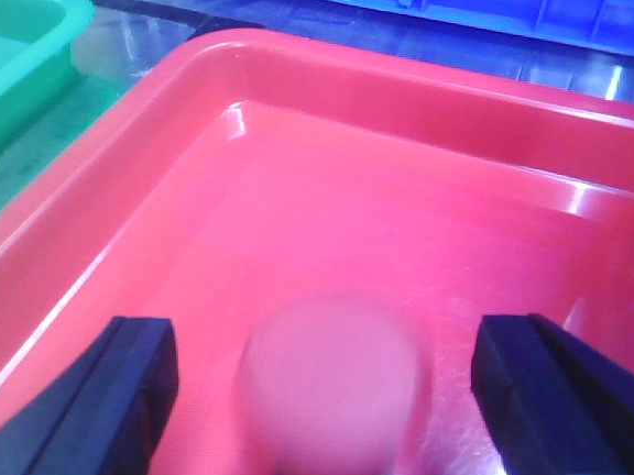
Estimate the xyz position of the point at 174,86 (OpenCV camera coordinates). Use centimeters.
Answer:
(-6.5, -6.9, 24.8)

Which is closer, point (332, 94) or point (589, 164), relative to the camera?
point (589, 164)

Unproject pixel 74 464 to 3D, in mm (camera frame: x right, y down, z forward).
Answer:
(-31, 29, 72)

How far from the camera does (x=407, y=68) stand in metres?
0.24

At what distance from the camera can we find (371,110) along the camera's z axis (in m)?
0.25

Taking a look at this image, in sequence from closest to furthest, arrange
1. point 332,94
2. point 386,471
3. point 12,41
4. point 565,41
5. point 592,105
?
1. point 386,471
2. point 592,105
3. point 332,94
4. point 565,41
5. point 12,41

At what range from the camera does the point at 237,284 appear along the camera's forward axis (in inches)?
8.33

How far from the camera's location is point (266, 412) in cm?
17.7

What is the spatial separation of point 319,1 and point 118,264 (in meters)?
0.22

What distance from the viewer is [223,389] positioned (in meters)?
0.19

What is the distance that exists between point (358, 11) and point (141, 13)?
138 millimetres

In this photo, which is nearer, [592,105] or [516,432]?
[516,432]

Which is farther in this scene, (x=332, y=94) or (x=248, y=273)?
(x=332, y=94)

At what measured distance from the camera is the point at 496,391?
97 mm

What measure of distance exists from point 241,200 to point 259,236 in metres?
0.02

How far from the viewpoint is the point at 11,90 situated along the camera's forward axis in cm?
25.2

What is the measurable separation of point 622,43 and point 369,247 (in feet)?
0.61

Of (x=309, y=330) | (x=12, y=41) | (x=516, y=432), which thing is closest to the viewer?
(x=516, y=432)

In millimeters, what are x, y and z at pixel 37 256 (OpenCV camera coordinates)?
(-101, 7, 202)

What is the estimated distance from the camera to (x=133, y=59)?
31.3cm

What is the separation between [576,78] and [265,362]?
21.7 centimetres

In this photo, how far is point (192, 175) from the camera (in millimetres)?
249

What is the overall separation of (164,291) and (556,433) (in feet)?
0.53
